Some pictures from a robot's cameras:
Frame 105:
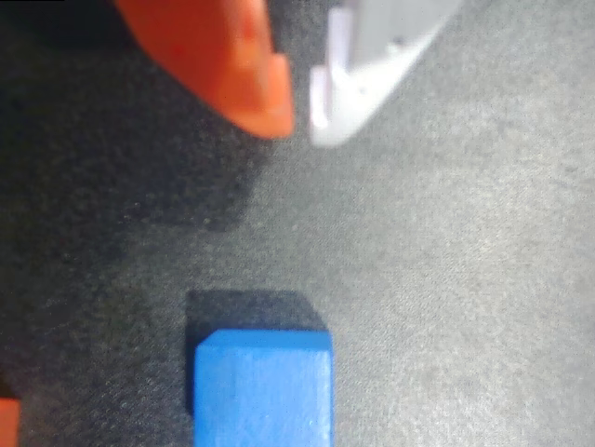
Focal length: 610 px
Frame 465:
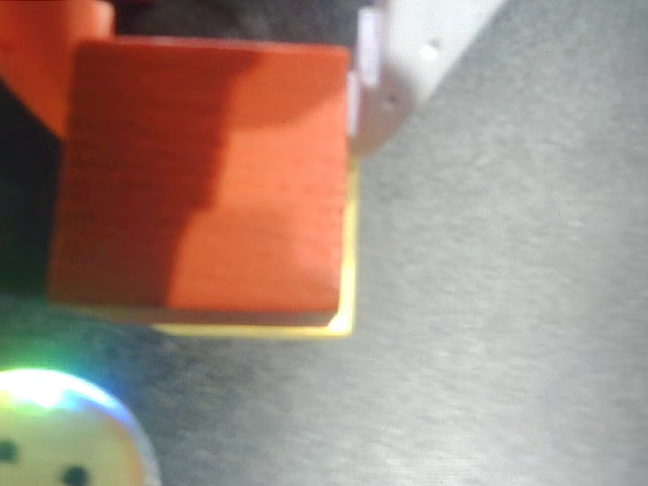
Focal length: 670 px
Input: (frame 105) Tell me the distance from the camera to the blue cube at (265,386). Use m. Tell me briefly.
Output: The camera is 0.145 metres from the blue cube at (265,386).
